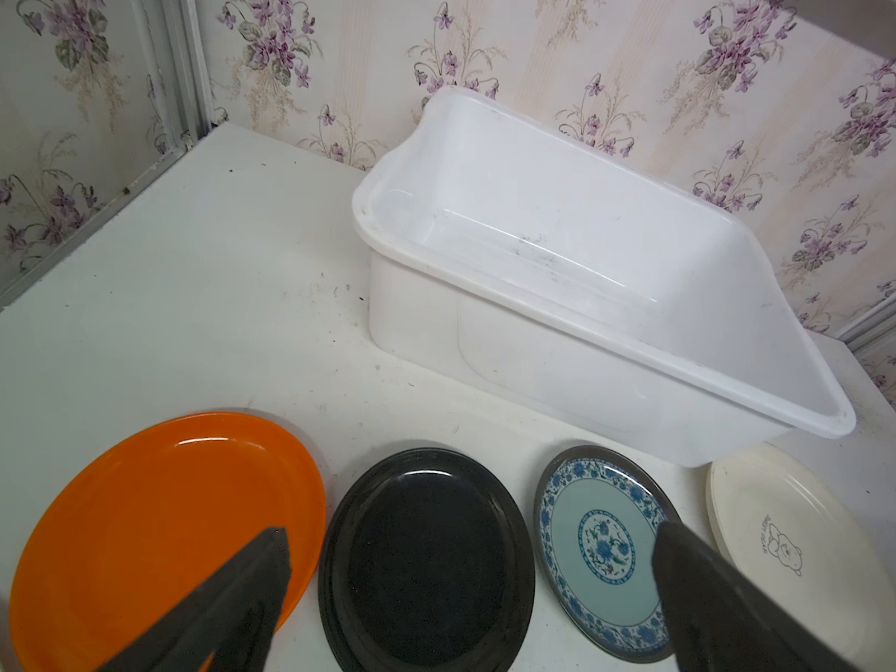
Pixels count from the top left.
[request] would 6.4 cm of forward travel leave the gripper short of the orange plate near 158,512
Return JSON.
[reply] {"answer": true}
[request] which direction should the robot hand go, and how much, to face the black plate near 427,558 straight on
Use centimeters. Roughly is fine. Return JSON. Count right and down as positive.
[reply] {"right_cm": -3, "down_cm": 17}
[request] How deep is the teal-patterned plate near 602,507 relative to the fingertips, in the gripper's pointing direction? Use centimeters. Roughly is fine. Return JSON.
[reply] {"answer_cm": 17}
